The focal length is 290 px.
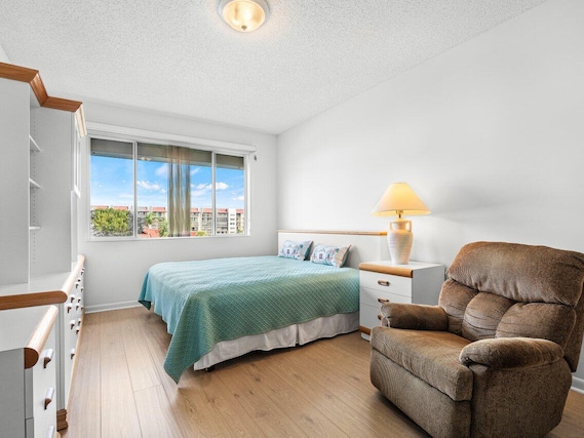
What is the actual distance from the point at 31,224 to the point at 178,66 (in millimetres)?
1905

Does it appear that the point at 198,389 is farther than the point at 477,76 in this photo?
No

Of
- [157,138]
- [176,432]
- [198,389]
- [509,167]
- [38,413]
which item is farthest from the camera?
[157,138]

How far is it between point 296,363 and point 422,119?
8.55 feet

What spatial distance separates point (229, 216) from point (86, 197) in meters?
2.04

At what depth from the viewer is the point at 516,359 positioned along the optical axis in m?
1.38

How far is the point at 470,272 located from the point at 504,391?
31.9 inches

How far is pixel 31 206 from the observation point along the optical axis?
6.64ft

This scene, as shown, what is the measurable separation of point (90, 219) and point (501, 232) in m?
4.52

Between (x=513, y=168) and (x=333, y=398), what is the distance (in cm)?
219

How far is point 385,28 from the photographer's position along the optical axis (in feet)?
7.89

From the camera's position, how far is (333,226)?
4.10 m

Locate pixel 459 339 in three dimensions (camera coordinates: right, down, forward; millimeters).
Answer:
(1027, 741, 1855)

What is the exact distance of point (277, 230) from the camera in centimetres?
531

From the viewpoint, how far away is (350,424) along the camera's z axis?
1661mm

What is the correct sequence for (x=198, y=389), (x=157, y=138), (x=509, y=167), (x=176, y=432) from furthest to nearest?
1. (x=157, y=138)
2. (x=509, y=167)
3. (x=198, y=389)
4. (x=176, y=432)

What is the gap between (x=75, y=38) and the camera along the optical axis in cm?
237

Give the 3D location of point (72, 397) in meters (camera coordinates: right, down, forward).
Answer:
(-1.44, 1.17, 1.85)

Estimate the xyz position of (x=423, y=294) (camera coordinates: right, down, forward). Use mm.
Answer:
(1133, 660, 2596)

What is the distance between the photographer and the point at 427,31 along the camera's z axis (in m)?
2.48

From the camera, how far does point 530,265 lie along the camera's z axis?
69.6 inches

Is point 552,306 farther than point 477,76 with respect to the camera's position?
No
